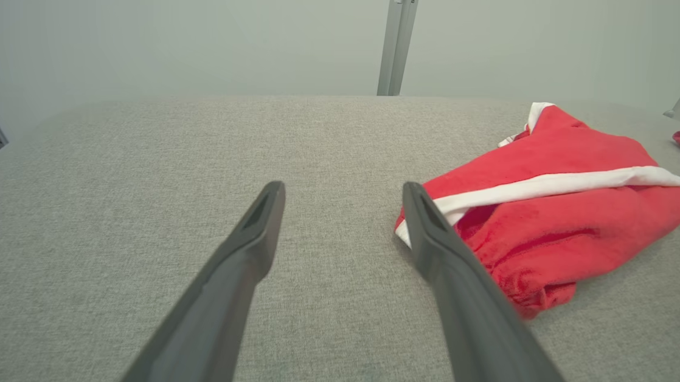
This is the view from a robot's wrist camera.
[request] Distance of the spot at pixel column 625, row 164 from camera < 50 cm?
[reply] Yep.
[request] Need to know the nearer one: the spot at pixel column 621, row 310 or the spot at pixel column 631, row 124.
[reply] The spot at pixel column 621, row 310.
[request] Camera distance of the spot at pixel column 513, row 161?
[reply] ~23 cm.
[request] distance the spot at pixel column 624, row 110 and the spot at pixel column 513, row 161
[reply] ~48 cm.
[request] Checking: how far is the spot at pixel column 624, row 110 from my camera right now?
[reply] ~51 cm.
